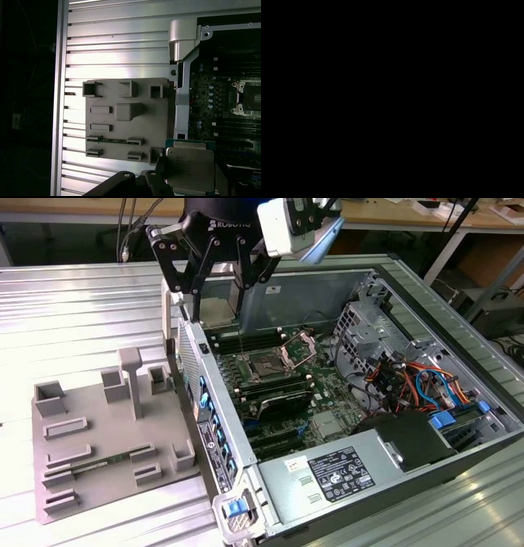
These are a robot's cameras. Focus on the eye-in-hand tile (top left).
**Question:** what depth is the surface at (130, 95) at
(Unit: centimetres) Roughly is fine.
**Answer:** 30

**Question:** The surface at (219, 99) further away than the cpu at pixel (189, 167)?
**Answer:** yes

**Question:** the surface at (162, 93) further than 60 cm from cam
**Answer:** no

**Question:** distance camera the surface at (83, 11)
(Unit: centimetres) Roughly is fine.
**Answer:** 36

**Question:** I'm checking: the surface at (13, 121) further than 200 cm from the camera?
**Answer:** no

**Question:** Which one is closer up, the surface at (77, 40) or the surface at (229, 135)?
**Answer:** surface at (229, 135)

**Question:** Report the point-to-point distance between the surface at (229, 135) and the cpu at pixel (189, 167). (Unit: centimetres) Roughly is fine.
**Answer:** 21

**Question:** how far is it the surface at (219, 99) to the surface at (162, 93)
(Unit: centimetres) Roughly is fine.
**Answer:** 10

